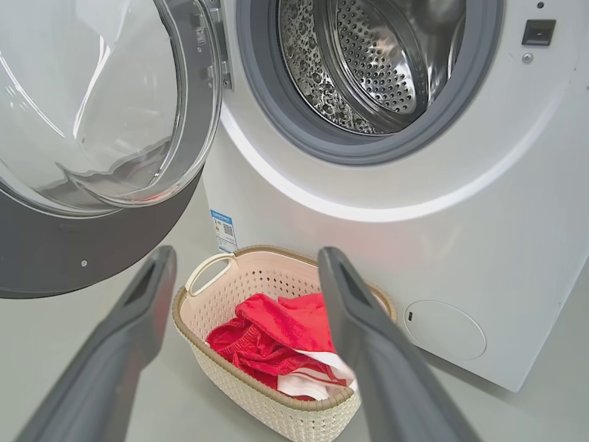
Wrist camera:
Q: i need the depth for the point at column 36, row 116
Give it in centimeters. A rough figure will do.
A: 28 centimeters.
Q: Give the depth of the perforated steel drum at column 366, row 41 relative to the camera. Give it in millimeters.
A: 457 millimeters.
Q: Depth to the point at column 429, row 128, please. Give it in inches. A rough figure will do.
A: 17 inches.
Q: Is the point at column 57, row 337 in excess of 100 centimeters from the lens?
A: Nope.
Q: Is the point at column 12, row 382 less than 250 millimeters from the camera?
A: Nope.
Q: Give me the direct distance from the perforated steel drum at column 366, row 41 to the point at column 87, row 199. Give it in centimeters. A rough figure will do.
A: 37 centimeters.
